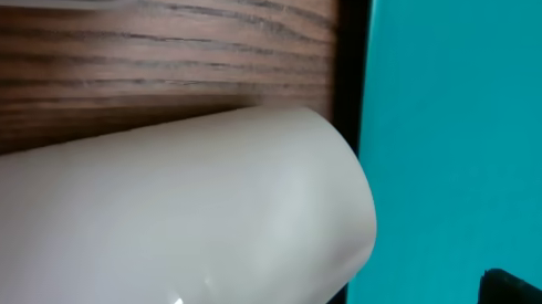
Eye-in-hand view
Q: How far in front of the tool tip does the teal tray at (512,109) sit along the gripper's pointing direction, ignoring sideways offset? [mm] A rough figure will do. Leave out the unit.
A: 124
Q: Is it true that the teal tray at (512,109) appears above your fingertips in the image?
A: yes
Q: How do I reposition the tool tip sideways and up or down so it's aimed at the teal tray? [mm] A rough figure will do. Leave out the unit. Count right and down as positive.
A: [117, -5]
